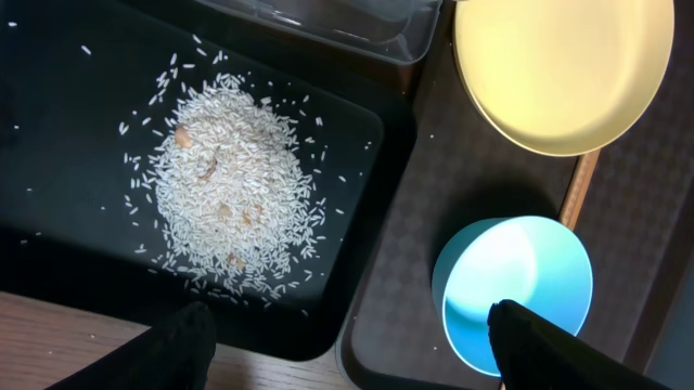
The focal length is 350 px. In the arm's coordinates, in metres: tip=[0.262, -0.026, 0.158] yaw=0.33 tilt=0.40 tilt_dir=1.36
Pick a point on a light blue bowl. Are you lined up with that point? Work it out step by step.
Light blue bowl: at (514, 259)
Going straight down, the gripper lands at: (299, 215)
Gap right in the picture ≈ 0.180 m
Gap up in the picture ≈ -0.040 m
Picture right, in the arm's axes = (cos(yaw), sin(yaw)) = (cos(0.33), sin(0.33)) = (0.946, 0.324)
Picture up, in the arm's axes = (-sin(yaw), cos(yaw)) = (-0.324, 0.946)
Move = gap right × picture right + gap up × picture up = 0.180 × (0.946, 0.324) + (-0.040) × (-0.324, 0.946) = (0.183, 0.020) m
Target = tip + move = (0.262, -0.026) + (0.183, 0.020) = (0.445, -0.006) m
Length of the move = √(0.183² + 0.020²) = 0.184 m
Lined up (within 0.02 m)? 0.184 ≥ 0.02, so no
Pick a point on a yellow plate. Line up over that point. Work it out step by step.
Yellow plate: at (562, 59)
Going straight down, the gripper lands at: (299, 215)
Gap right in the picture ≈ 0.208 m
Gap up in the picture ≈ 0.124 m
Picture right, in the arm's axes = (cos(yaw), sin(yaw)) = (cos(0.33), sin(0.33)) = (0.946, 0.324)
Picture up, in the arm's axes = (-sin(yaw), cos(yaw)) = (-0.324, 0.946)
Move = gap right × picture right + gap up × picture up = 0.208 × (0.946, 0.324) + 0.124 × (-0.324, 0.946) = (0.157, 0.185) m
Target = tip + move = (0.262, -0.026) + (0.157, 0.185) = (0.419, 0.159) m
Length of the move = √(0.157² + 0.185²) = 0.243 m
Lined up already (within 0.02 m)? 0.243 ≥ 0.02, so no
